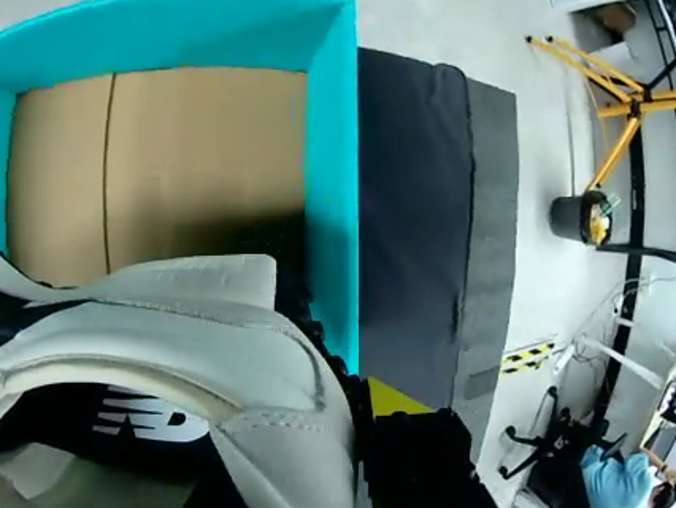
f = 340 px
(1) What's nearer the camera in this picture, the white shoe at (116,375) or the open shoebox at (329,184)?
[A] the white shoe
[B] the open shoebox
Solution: [A] the white shoe
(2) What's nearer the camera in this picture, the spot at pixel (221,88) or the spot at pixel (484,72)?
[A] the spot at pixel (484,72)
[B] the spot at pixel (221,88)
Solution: [B] the spot at pixel (221,88)
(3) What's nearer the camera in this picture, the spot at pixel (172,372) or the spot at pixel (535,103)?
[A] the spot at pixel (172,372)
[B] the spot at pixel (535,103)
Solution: [A] the spot at pixel (172,372)
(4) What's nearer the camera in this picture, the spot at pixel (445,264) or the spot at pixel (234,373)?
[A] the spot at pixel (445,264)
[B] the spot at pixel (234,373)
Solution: [B] the spot at pixel (234,373)
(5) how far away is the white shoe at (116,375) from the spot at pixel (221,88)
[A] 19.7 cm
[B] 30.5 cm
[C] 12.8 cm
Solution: [B] 30.5 cm
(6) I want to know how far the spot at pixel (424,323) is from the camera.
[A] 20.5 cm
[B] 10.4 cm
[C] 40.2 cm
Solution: [C] 40.2 cm
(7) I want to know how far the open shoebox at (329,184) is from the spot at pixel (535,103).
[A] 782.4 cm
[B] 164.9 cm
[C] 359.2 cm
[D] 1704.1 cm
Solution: [B] 164.9 cm
